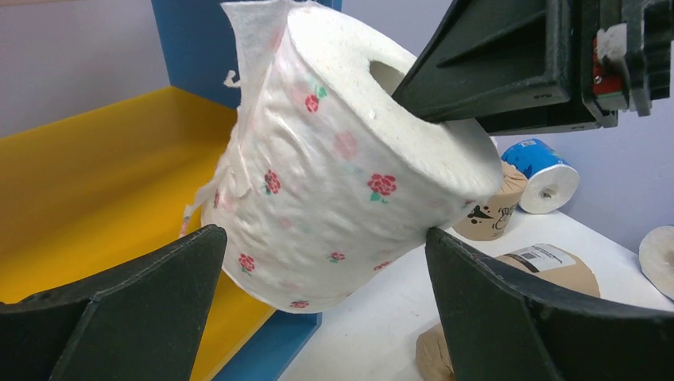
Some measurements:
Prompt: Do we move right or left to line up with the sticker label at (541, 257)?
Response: Right

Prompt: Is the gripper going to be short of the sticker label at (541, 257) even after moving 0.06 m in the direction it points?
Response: Yes

